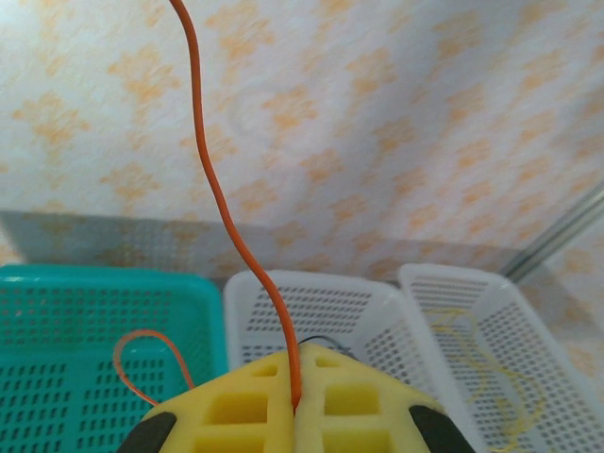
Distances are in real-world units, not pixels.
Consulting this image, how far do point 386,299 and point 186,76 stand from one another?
0.379m

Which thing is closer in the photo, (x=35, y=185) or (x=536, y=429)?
(x=35, y=185)

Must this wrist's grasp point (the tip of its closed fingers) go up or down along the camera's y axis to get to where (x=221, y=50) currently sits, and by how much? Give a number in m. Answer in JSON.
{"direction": "up", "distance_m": 0.192}

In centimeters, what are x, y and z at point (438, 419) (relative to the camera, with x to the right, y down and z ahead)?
(2.2, 3.1, 5.9)

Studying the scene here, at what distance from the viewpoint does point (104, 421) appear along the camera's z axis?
0.374 meters

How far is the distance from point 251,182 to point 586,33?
421 millimetres

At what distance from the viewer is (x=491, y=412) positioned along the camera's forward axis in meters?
0.566

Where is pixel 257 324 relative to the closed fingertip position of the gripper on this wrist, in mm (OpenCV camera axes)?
(-54, 93, 397)

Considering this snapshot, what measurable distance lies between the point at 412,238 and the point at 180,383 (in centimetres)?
42.4

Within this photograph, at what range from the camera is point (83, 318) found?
1.270ft

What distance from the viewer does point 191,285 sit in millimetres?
401

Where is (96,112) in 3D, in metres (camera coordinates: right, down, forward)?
(-0.185, -0.106, 0.339)

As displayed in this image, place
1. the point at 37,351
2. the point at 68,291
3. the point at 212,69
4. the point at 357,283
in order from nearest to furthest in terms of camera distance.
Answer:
the point at 212,69 → the point at 68,291 → the point at 37,351 → the point at 357,283

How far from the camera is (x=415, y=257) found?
0.681 m

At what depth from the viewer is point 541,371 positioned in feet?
1.916

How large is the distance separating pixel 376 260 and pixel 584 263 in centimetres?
41.5

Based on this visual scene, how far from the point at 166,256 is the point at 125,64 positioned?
258mm

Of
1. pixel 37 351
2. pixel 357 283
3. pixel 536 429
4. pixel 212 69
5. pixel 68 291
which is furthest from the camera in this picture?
pixel 536 429

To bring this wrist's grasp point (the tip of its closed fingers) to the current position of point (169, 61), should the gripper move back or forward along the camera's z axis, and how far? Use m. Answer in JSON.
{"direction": "forward", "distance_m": 0.231}

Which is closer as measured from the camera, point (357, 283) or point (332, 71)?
point (332, 71)

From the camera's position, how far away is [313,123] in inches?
16.21

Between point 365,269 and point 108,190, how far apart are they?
43.6 cm

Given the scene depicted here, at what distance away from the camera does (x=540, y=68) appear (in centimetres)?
44.0

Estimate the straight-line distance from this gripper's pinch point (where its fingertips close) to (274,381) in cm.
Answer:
2.3

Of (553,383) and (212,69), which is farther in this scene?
(553,383)

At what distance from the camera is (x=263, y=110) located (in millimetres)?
384

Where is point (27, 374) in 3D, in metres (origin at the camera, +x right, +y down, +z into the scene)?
(-0.275, 0.150, 0.375)
